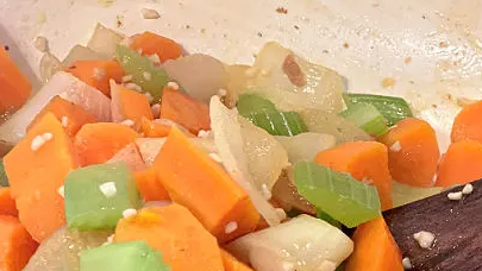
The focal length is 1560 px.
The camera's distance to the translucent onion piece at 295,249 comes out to 274 mm.
